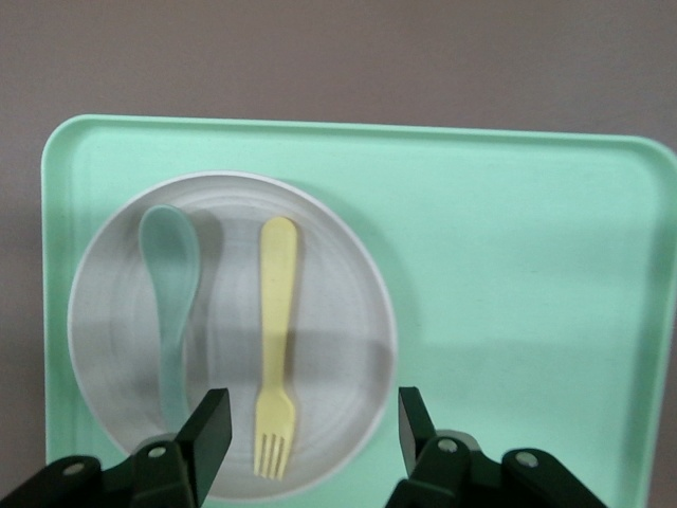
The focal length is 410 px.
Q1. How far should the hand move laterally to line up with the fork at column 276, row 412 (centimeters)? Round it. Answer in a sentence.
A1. To be in line with the fork at column 276, row 412, the fingertips should slide 3 centimeters to the left.

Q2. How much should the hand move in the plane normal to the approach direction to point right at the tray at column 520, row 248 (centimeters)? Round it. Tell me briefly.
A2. It's 12 centimeters to the right and 6 centimeters up.

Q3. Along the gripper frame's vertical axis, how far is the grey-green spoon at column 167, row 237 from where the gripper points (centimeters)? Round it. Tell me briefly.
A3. Shift 6 centimeters up.

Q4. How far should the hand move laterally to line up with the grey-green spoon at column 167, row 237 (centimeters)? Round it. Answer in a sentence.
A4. To be in line with the grey-green spoon at column 167, row 237, the fingertips should slide 9 centimeters to the left.

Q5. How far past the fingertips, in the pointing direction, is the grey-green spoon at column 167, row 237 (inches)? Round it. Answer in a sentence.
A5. The axial distance from the jaws to the grey-green spoon at column 167, row 237 is 4 inches.

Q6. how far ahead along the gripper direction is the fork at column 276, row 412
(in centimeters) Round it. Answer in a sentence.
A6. In the pointing direction, the distance still to close between the jaws and the fork at column 276, row 412 is 9 centimeters.

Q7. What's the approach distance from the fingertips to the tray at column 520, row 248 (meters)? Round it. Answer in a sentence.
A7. The fingertips would come level with the tray at column 520, row 248 after a forward move of 0.08 meters.

